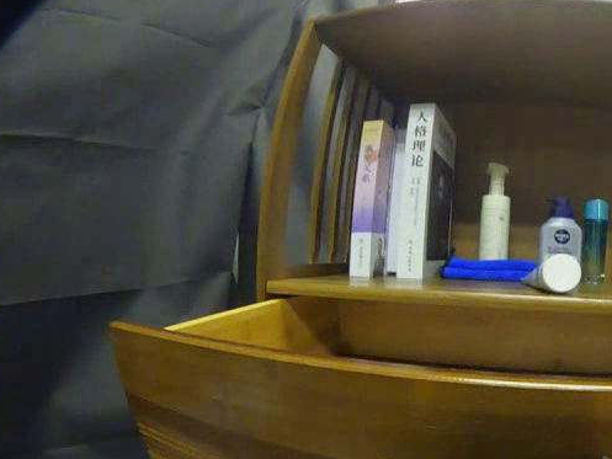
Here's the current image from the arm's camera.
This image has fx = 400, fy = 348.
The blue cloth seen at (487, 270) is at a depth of 48 cm.
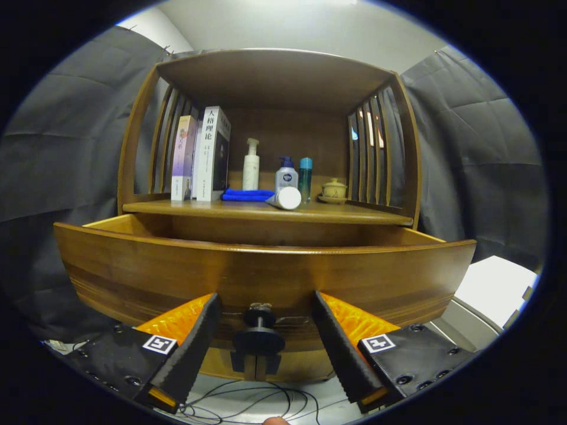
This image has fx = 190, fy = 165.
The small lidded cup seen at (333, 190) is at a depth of 52 cm.
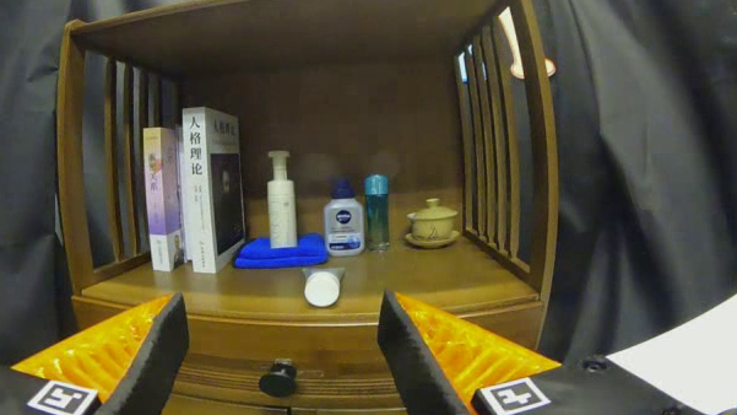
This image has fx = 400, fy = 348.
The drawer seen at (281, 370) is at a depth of 38 cm.
